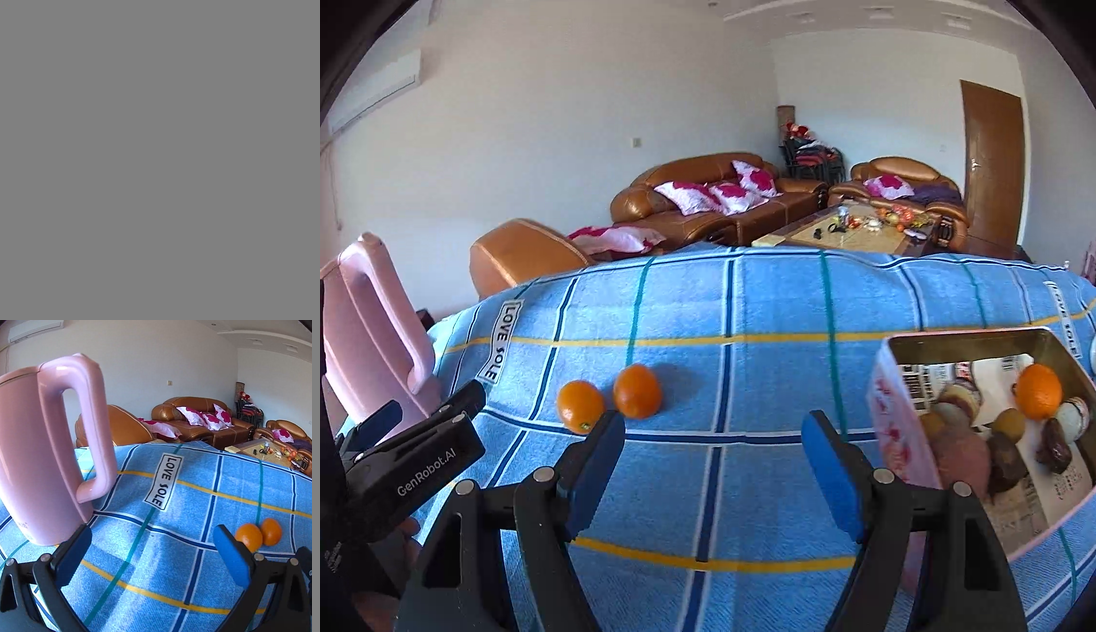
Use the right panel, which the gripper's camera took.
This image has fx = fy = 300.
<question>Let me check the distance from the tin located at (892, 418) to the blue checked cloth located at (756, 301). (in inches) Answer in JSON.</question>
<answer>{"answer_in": 5.2}</answer>
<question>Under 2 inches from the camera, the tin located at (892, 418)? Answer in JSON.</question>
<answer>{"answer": false}</answer>
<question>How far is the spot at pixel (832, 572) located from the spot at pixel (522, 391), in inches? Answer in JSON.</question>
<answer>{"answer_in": 10.4}</answer>
